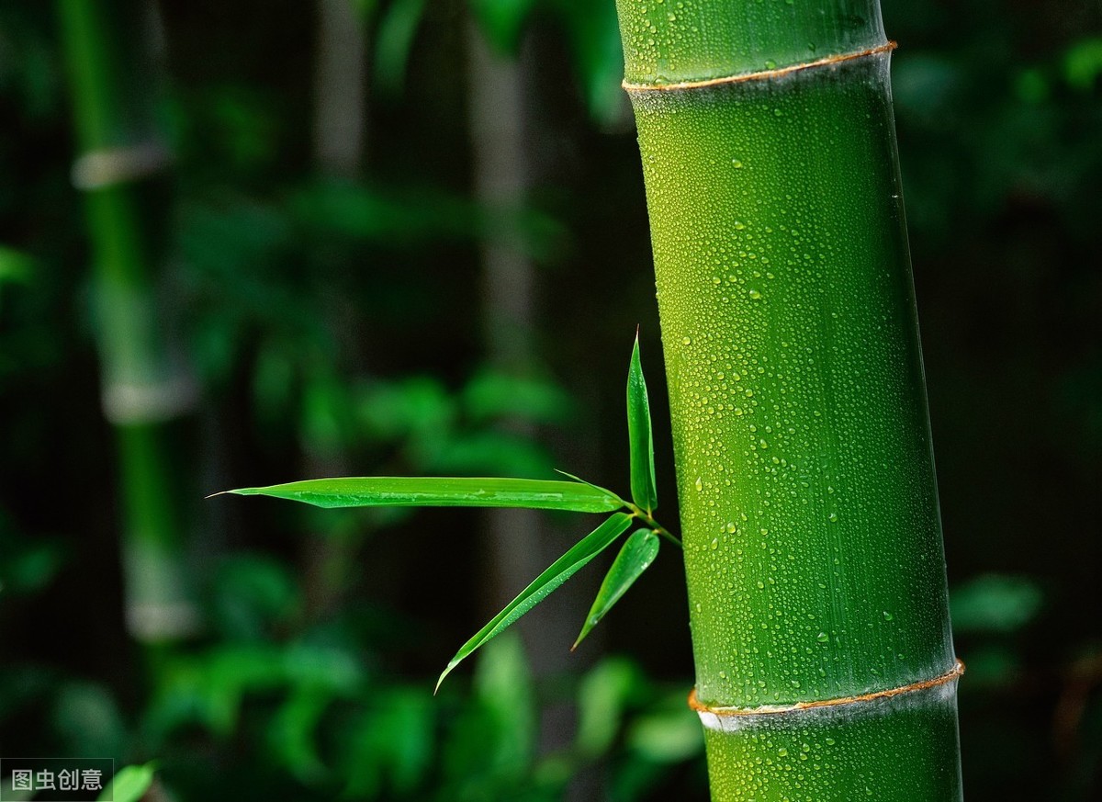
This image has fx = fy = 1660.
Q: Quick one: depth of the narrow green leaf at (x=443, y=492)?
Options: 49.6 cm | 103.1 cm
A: 49.6 cm
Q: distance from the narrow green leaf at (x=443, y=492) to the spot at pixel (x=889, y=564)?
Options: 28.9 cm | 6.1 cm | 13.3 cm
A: 13.3 cm
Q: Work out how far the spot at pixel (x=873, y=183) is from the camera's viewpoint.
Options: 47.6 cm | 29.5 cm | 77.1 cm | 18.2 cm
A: 47.6 cm
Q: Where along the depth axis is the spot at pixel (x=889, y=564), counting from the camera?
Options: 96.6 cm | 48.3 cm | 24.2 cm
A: 48.3 cm
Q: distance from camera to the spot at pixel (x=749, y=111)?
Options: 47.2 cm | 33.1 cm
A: 47.2 cm
